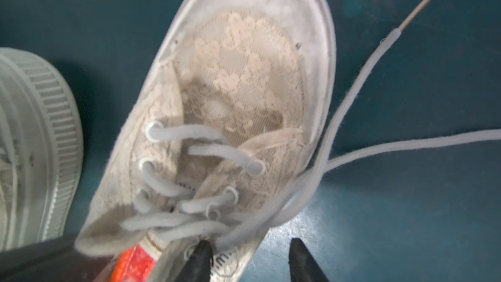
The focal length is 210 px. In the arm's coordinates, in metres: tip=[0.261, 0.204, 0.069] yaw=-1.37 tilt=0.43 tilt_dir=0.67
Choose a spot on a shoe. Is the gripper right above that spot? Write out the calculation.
Shoe: pixel (208, 119)
Going straight down, the gripper lands at: (243, 251)
Error right in the picture ≈ -0.023 m
Error up in the picture ≈ 0.058 m
Picture right, in the arm's axes = (cos(yaw), sin(yaw)) = (cos(-1.37), sin(-1.37)) = (0.199, -0.980)
Picture up, in the arm's axes = (-sin(yaw), cos(yaw)) = (0.980, 0.199)
Move = error right · picture right + error up · picture up = -0.023 · (0.199, -0.980) + 0.058 · (0.980, 0.199) = (0.052, 0.034) m
New position = tip + move = (0.261, 0.204) + (0.052, 0.034) = (0.313, 0.238) m
Length of the move = √(0.052² + 0.034²) = 0.062 m
Lined up (within 0.02 m)? 0.062 ≥ 0.02, so no
